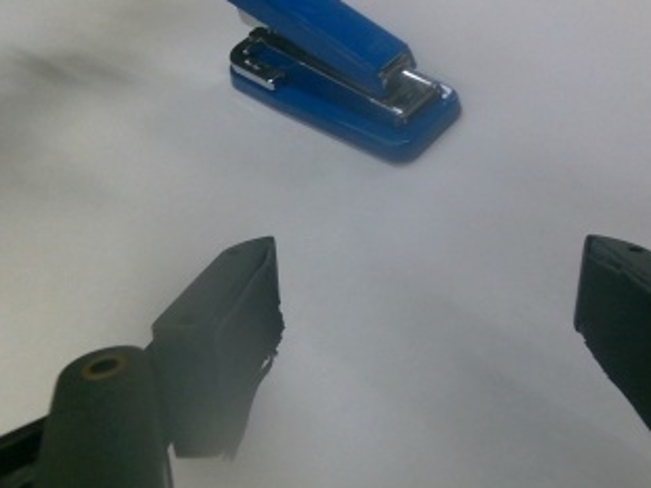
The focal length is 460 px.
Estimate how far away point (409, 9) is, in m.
0.281
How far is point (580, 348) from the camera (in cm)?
14.8
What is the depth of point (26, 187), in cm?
23.4
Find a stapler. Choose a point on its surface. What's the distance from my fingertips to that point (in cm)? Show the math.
Where the fingertips would meet: at (422, 262), depth ≈ 11.2 cm
Stapler: at (321, 63), depth ≈ 21.6 cm
Ahead = object depth - fingertip depth = 21.6 - 11.2 = 10.4 cm
Right of the fingertips ≈ -4.0 cm
Down from the fingertips ≈ -8.8 cm
Straight-line distance = √(ahead² + right² + down²) = √(10.4² + (-4.0)² + (-8.8)²) = 14.2 cm
